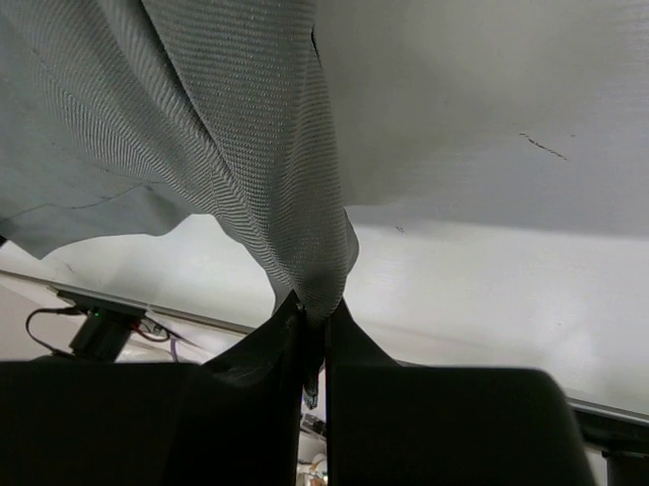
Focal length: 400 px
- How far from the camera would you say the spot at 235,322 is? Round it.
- 16in
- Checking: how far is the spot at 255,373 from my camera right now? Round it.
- 3in
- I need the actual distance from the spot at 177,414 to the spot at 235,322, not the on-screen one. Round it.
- 16in
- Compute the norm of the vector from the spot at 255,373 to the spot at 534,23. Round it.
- 4in
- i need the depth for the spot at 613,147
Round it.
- 4in
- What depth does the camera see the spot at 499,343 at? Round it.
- 10in
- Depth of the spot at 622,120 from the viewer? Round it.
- 4in
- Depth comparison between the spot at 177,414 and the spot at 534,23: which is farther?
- The spot at 534,23
